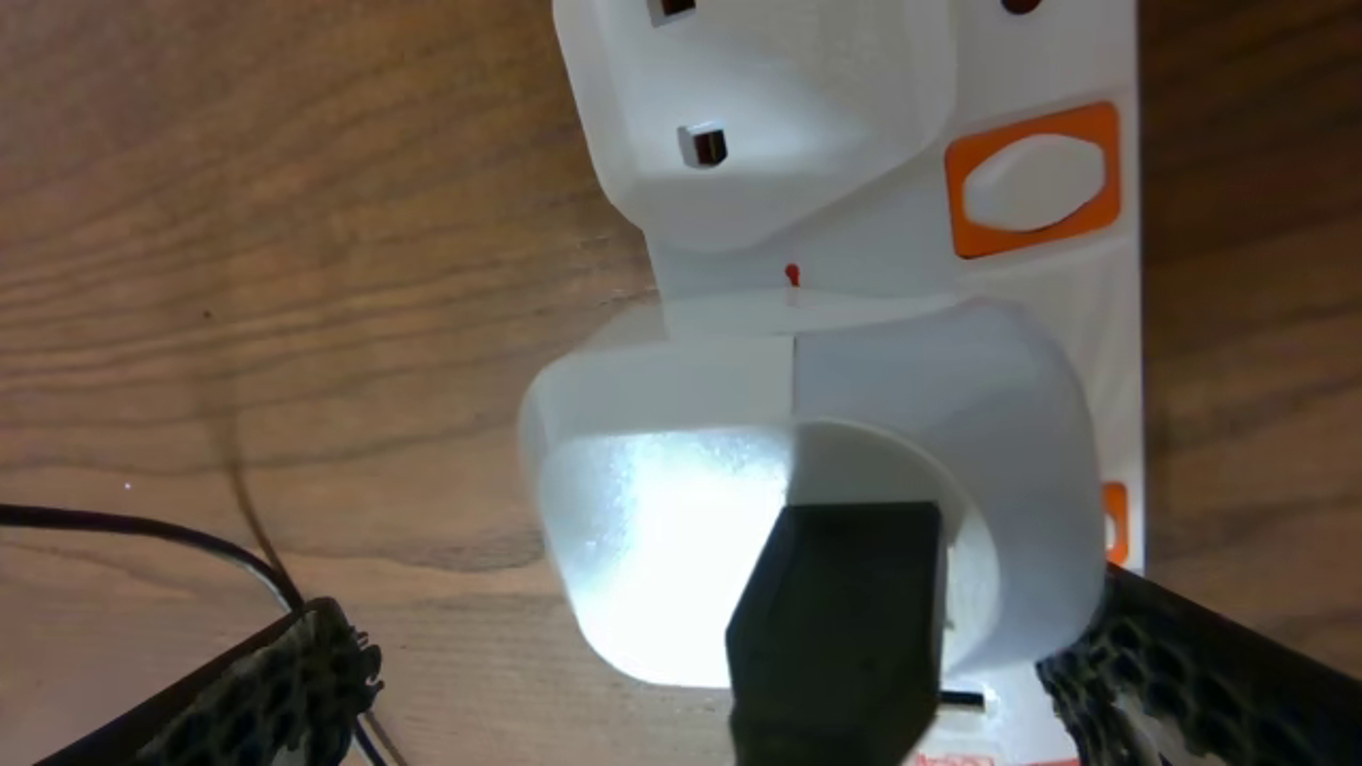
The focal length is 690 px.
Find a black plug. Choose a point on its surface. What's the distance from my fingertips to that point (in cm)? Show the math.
Where the fingertips would meet: pixel (672, 633), depth ≈ 9.5 cm
Black plug: pixel (835, 628), depth ≈ 5.5 cm
Ahead = object depth − fingertip depth = 5.5 − 9.5 = -4.0 cm
Right of the fingertips ≈ 1.3 cm
Down from the fingertips ≈ -1.5 cm
Total distance = √(ahead² + right² + down²) = √((-4.0)² + 1.3² + (-1.5)²) = 4.5 cm
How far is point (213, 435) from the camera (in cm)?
19.1
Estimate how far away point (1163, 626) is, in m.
0.074
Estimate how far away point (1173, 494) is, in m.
0.120
